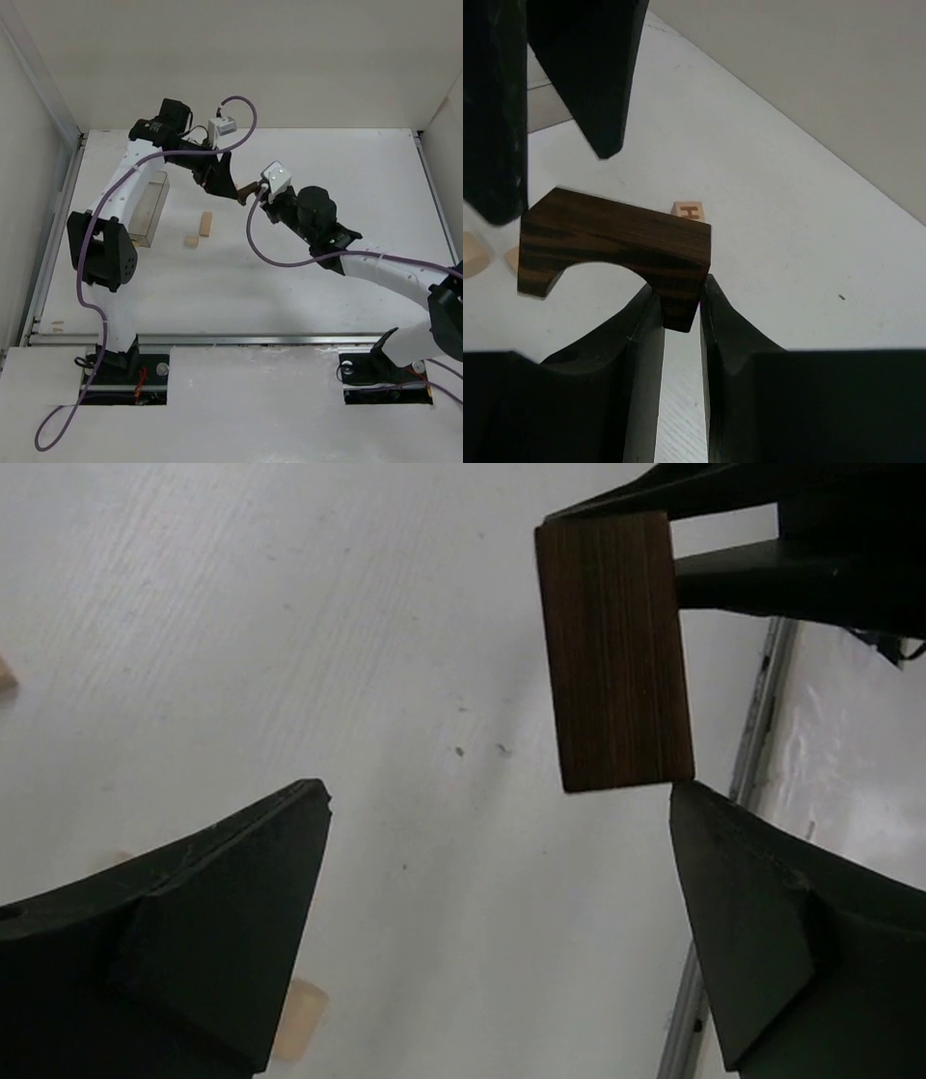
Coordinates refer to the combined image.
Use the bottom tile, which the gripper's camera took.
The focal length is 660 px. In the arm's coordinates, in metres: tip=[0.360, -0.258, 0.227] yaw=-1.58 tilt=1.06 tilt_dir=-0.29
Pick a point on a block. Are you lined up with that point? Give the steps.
Block: pixel (616, 645)
Spot straight below the gripper: (322, 793)
Gap right in the picture ≈ 0.022 m
Gap up in the picture ≈ 0.032 m
Picture right, in the arm's axes = (cos(yaw), sin(yaw)) = (cos(-1.58), sin(-1.58)) = (-0.009, -1.000)
Picture up, in the arm's axes = (-sin(yaw), cos(yaw)) = (1.000, -0.009)
Move = gap right × picture right + gap up × picture up = 0.022 × (-0.009, -1.000) + 0.032 × (1.000, -0.009) = (0.032, -0.022) m
New position = tip + move = (0.360, -0.258) + (0.032, -0.022) = (0.392, -0.280) m
Distance to move = √(0.032² + (-0.022)²) = 0.039 m
Lined up (within 0.02 m)? 0.039 ≥ 0.02, so no
